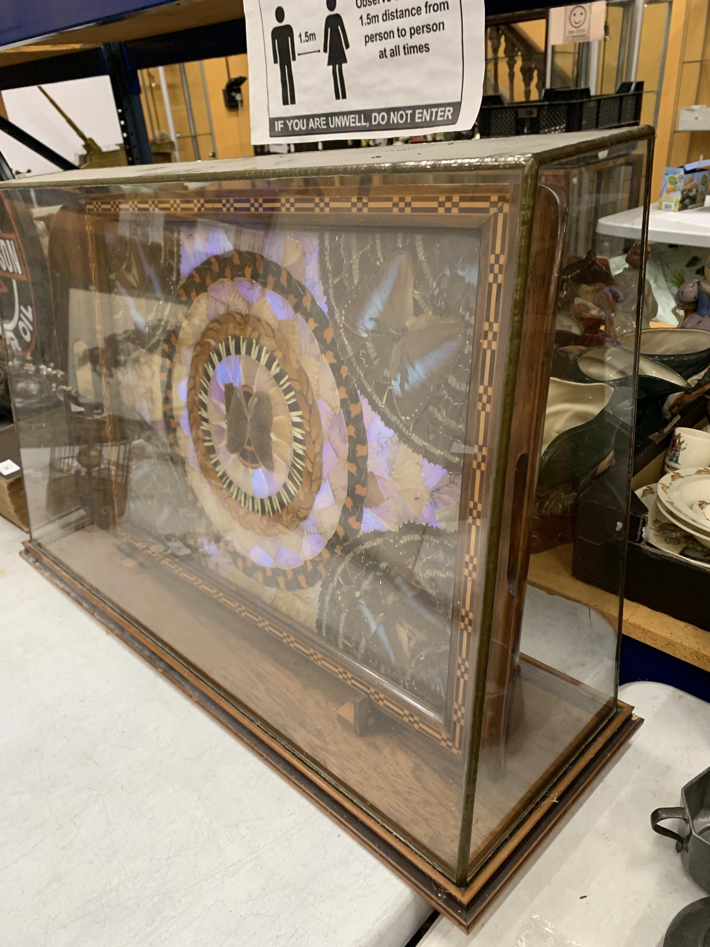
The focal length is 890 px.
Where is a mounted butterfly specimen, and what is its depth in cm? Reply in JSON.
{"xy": [403, 335], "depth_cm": 54.0}
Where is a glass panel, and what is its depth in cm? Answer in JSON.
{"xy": [566, 495], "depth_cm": 60.1}
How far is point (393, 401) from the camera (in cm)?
56.4
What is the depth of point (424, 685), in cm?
60.0
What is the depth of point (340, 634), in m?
0.67
